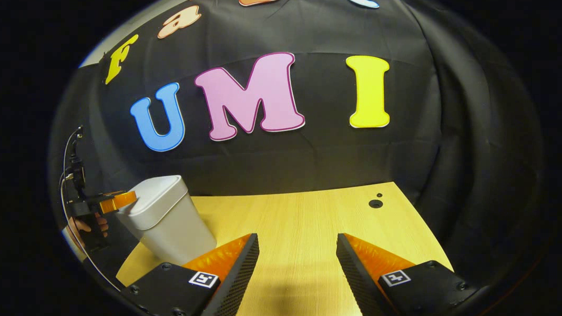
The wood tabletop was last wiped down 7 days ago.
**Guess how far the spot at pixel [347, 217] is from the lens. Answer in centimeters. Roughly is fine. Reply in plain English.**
In camera coordinates, the spot at pixel [347, 217] has a depth of 52 centimetres.

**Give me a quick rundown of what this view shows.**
A fisheye view looks out over a light wood tabletop, with two black-and-orange gripper fingers coming in from the bottom. A pale container sits on the left with another orange-tipped gripper at it. Behind the table is a black cloth backdrop with colorful letters on it.

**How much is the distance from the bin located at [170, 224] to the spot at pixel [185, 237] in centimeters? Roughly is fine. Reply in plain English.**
The vector from the bin located at [170, 224] to the spot at pixel [185, 237] has a length of 7 centimetres.

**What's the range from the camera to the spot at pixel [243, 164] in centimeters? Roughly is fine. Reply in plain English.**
From the lens, the spot at pixel [243, 164] is about 68 centimetres away.

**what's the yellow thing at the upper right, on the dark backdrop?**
It's a yellow letter I.

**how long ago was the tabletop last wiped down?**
It was last wiped down 7 days ago.

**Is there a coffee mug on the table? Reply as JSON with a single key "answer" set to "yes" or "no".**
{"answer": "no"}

